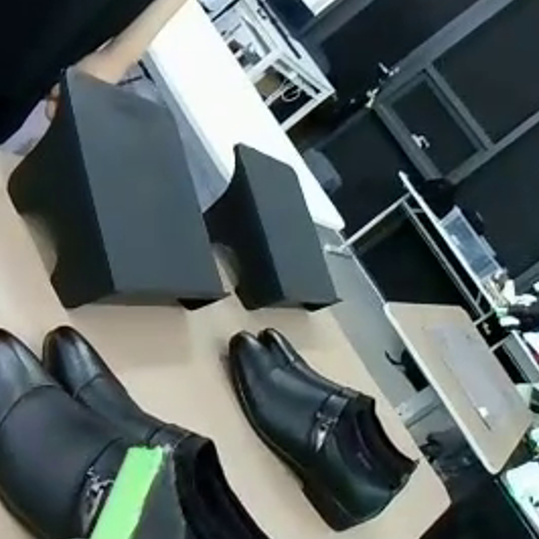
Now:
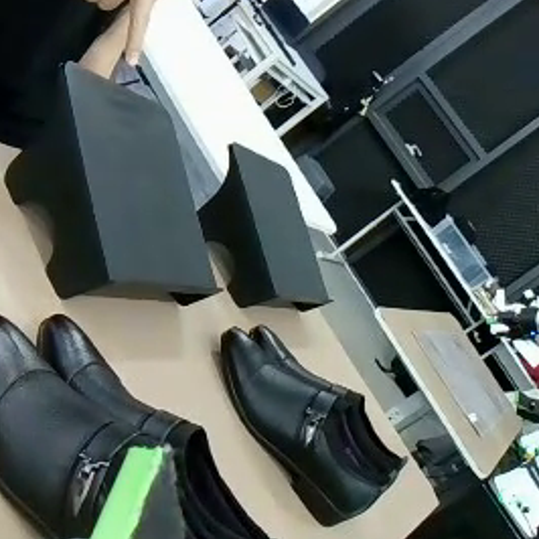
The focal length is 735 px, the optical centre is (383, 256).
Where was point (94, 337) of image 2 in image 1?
[100, 348]
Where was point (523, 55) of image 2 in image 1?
[529, 45]
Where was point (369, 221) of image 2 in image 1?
[377, 214]
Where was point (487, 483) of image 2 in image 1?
[498, 477]
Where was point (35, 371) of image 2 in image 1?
[41, 387]
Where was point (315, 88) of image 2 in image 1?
[320, 81]
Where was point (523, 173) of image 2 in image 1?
[531, 163]
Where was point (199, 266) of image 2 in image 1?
[206, 270]
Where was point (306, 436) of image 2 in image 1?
[317, 441]
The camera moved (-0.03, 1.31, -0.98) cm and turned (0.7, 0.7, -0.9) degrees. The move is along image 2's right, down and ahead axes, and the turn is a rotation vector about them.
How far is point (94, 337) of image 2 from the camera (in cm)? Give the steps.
In image 1: (100, 348)
Lens distortion: too large to triangulate
Depth by eye ≈ 67.8 cm
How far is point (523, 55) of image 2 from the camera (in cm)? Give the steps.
In image 1: (529, 45)
Lens distortion: too large to triangulate
Depth by eye ≈ 497.6 cm
